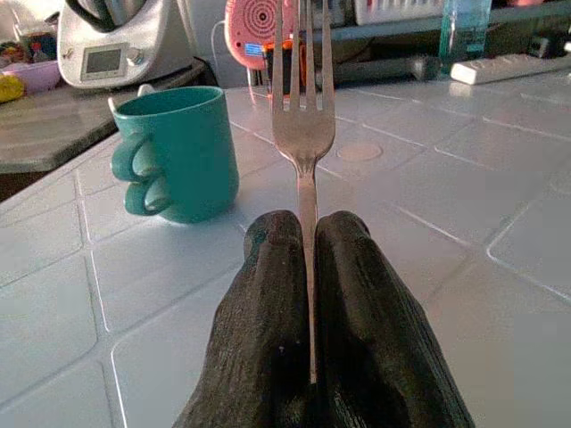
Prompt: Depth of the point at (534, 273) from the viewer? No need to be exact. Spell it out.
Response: twenty centimetres

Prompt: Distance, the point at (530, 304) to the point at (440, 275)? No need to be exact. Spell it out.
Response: four centimetres

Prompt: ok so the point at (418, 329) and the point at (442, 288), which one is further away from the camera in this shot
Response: the point at (442, 288)

